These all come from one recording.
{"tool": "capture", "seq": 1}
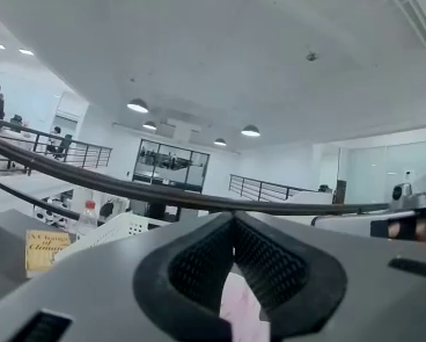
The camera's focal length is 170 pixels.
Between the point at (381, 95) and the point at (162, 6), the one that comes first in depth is the point at (162, 6).
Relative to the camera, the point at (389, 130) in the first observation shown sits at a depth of 2.35 m.
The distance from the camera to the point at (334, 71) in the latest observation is 2.59 m.
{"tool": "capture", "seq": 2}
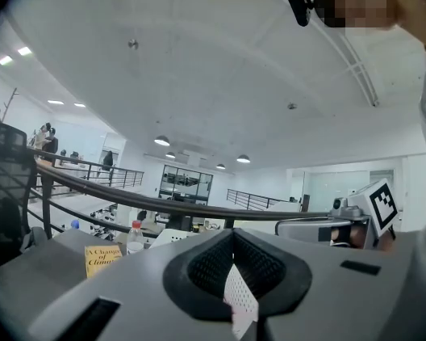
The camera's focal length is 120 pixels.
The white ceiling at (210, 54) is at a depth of 1.85 m.
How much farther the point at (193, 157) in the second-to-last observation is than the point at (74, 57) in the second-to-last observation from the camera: 5.01 m.
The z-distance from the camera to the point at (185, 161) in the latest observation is 7.26 m.
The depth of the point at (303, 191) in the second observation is 4.04 m.
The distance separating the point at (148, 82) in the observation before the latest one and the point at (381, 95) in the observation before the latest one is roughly 5.85 m.
